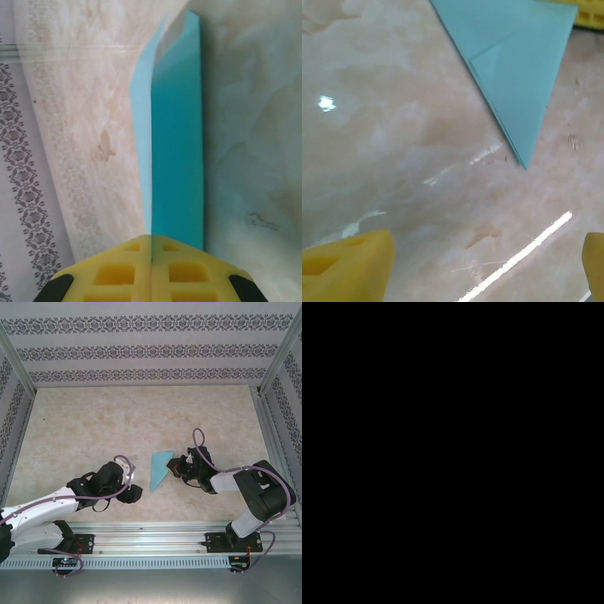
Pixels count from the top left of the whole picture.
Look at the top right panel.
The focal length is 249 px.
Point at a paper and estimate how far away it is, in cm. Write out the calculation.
Pixel: (519, 69)
Edges: (477, 85), (569, 33)
Span in pixels = √((569 − 477)² + (85 − 33)²) = 106 px
Real span ≈ 8.0 cm
Depth = focal length × real span ÷ span in pixels = 249 × 8.0 ÷ 106 = 18.8 cm
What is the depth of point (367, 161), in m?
0.164
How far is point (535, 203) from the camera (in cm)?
19.3
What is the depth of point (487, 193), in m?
0.183
